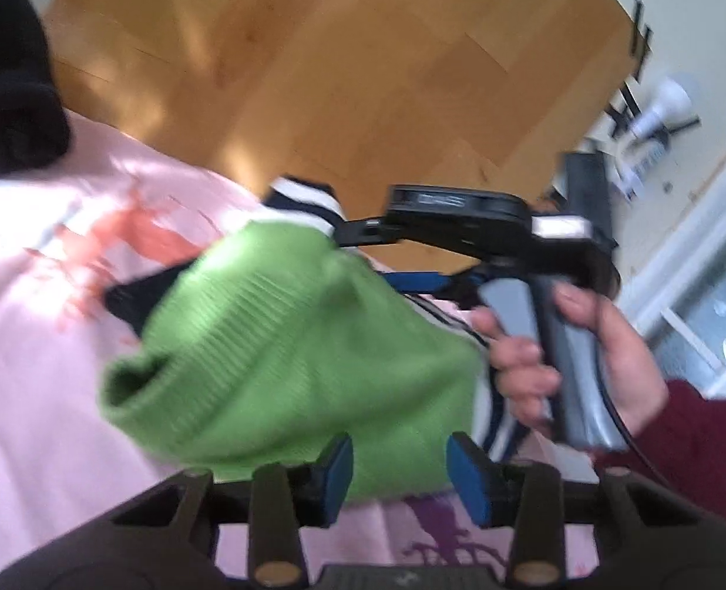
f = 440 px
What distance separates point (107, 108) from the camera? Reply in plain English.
Somewhere near 442 millimeters.

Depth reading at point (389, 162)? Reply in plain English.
577 millimeters or so.

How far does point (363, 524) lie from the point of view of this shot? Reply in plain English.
Looks like 214 millimeters.

